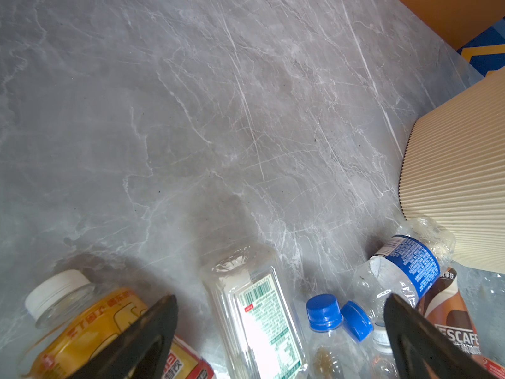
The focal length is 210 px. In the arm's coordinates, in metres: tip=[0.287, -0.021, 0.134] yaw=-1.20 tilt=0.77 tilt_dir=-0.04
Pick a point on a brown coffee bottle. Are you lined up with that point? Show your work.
Brown coffee bottle: at (452, 315)
Going straight down, the gripper lands at: (249, 284)
Gap right in the picture ≈ 0.240 m
Gap up in the picture ≈ -0.051 m
Picture right, in the arm's axes = (cos(yaw), sin(yaw)) = (cos(-1.20), sin(-1.20)) = (0.362, -0.932)
Picture up, in the arm's axes = (-sin(yaw), cos(yaw)) = (0.932, 0.362)
Move = gap right × picture right + gap up × picture up = 0.240 × (0.362, -0.932) + (-0.051) × (0.932, 0.362) = (0.039, -0.242) m
Target = tip + move = (0.287, -0.021) + (0.039, -0.242) = (0.326, -0.263) m
Length of the move = √(0.039² + (-0.242)²) = 0.245 m
Lined up (within 0.02 m)? 0.245 ≥ 0.02, so no
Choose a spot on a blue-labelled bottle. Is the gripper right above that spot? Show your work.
Blue-labelled bottle: at (409, 259)
Going straight down, the gripper lands at: (249, 284)
Gap right in the picture ≈ 0.174 m
Gap up in the picture ≈ 0.007 m
Picture right, in the arm's axes = (cos(yaw), sin(yaw)) = (cos(-1.20), sin(-1.20)) = (0.362, -0.932)
Picture up, in the arm's axes = (-sin(yaw), cos(yaw)) = (0.932, 0.362)
Move = gap right × picture right + gap up × picture up = 0.174 × (0.362, -0.932) + 0.007 × (0.932, 0.362) = (0.070, -0.160) m
Target = tip + move = (0.287, -0.021) + (0.070, -0.160) = (0.357, -0.181) m
Length of the move = √(0.070² + (-0.160)²) = 0.175 m
Lined up (within 0.02 m)? 0.175 ≥ 0.02, so no
